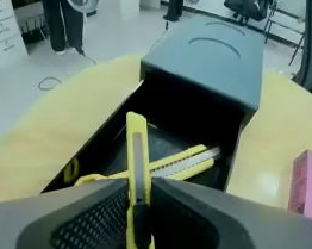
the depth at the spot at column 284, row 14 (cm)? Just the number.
206.0
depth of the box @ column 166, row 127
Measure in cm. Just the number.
25.5
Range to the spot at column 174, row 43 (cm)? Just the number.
25.5
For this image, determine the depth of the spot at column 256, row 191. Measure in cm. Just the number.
20.9
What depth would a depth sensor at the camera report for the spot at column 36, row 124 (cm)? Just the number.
22.5
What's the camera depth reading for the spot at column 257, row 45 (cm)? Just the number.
29.0
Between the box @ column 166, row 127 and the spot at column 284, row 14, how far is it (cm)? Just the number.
305.4
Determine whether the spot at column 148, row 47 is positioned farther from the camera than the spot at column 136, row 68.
yes
